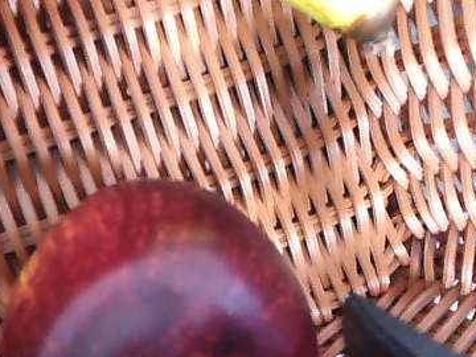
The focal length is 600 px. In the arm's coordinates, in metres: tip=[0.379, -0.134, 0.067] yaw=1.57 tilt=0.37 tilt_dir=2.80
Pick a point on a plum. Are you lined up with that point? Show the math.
Plum: at (160, 335)
Going straight down, the gripper lands at: (156, 314)
Error right in the picture ≈ -0.002 m
Error up in the picture ≈ 0.003 m
Picture right, in the arm's axes = (cos(yaw), sin(yaw)) = (cos(1.57), sin(1.57)) = (0.001, 1.000)
Picture up, in the arm's axes = (-sin(yaw), cos(yaw)) = (-1.000, 0.001)
Move = error right × picture right + error up × picture up = -0.002 × (0.001, 1.000) + 0.003 × (-1.000, 0.001) = (-0.003, -0.002) m
Target = tip + move = (0.379, -0.134) + (-0.003, -0.002) = (0.376, -0.136) m
Distance to move = √((-0.003)² + (-0.002)²) = 0.004 m
Lined up (within 0.02 m)? 0.004 < 0.02, so yes
